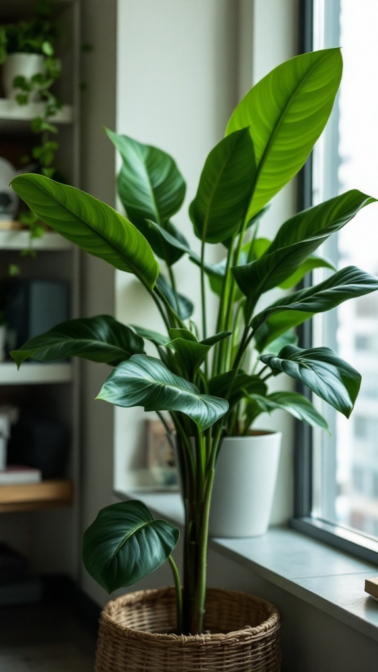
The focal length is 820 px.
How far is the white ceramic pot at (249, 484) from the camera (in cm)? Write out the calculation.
Edge pixels: (251, 431), (237, 538)
Real span ≈ 25.5 cm
Apparent span = sqrt((251 - 237)^2 + (538 - 431)^2) = 108 px
Depth = focal length * real span / apparent span = 820 * 25.5 / 108 = 193.6 cm
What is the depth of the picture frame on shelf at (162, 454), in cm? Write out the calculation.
Edge pixels: (156, 419), (164, 488)
Real span ≈ 19.9 cm
Apparent span = sqrt((164 - 156)^2 + (488 - 419)^2) = 69 px
Depth = focal length * real span / apparent span = 820 * 19.9 / 69 = 236.5 cm
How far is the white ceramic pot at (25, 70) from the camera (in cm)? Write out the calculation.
Edge pixels: (29, 53), (29, 101)
Real span ≈ 14.7 cm
Apparent span = 101 - 53 = 48 px
Depth = focal length * real span / apparent span = 820 * 14.7 / 48 = 251.1 cm
